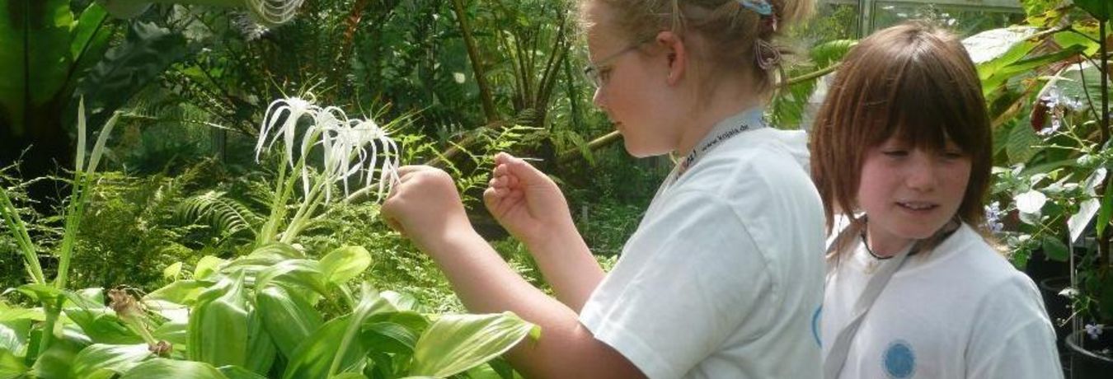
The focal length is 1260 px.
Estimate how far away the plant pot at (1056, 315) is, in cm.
430.1
